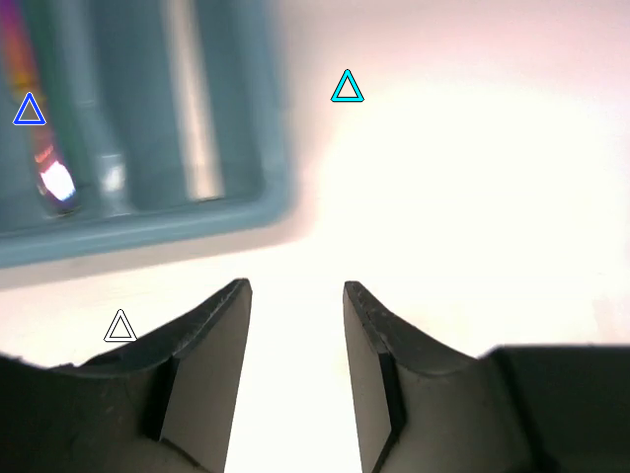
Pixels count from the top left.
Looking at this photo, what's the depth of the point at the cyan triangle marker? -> roughly 37.2 cm
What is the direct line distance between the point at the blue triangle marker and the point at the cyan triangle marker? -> roughly 27.8 cm
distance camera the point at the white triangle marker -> roughly 34.5 cm
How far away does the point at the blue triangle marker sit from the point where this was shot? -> roughly 31.8 cm
